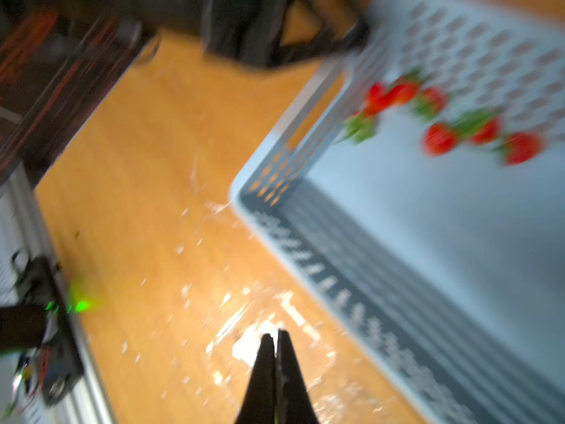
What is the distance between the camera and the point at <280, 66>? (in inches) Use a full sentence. From where the picture was taken, the point at <280, 66> is about 5.1 inches away.
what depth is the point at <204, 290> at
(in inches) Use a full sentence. The estimated depth of the point at <204, 290> from the camera is 11.0 inches.
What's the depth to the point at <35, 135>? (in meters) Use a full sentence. The point at <35, 135> sits 0.429 meters from the camera.
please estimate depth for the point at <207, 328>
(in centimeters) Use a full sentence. Seen from the camera, the point at <207, 328> lies at a depth of 27.0 centimeters.
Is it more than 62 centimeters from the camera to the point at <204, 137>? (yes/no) no
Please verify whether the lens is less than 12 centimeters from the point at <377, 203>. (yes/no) no
